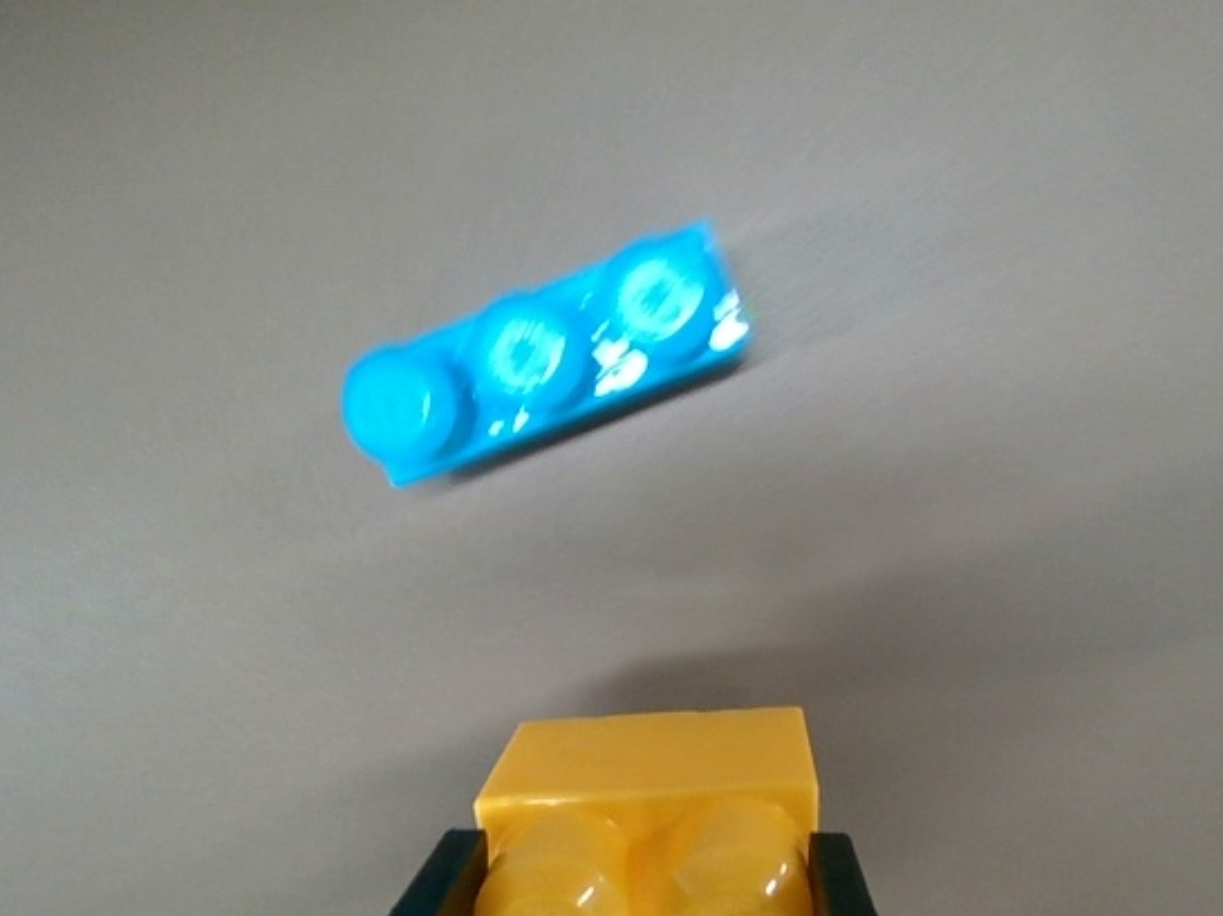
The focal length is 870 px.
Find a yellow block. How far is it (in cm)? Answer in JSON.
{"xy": [641, 827], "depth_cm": 15.3}
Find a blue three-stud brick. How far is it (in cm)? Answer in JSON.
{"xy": [563, 357], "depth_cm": 19.6}
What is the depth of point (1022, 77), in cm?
23.1
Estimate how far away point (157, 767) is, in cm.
26.9
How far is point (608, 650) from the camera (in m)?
0.259
